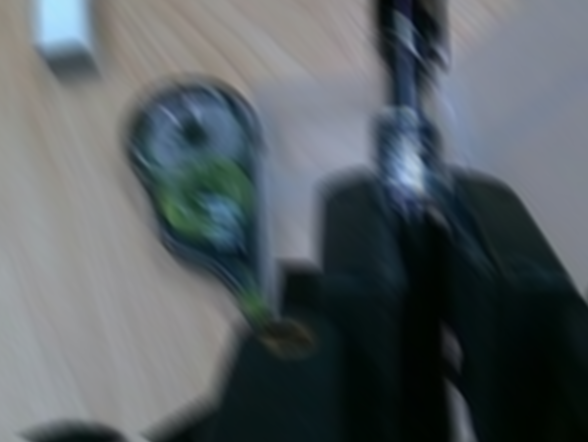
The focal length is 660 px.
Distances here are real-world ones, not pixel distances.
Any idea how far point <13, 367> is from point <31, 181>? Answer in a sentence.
That's roughly 70 mm.
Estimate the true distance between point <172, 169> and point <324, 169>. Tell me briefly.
Estimated: 56 mm.
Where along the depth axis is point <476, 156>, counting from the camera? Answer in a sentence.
I'd say 250 mm.
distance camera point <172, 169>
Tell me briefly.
Roughly 241 mm.
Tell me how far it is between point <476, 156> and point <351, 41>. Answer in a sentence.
I get 77 mm.
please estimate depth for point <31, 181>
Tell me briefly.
Around 257 mm.
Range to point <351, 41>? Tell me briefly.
Somewhere near 281 mm.
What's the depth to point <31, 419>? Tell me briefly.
Depth: 216 mm.
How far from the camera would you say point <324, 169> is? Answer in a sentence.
Its depth is about 252 mm.
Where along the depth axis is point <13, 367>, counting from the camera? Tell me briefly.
Somewhere near 224 mm.
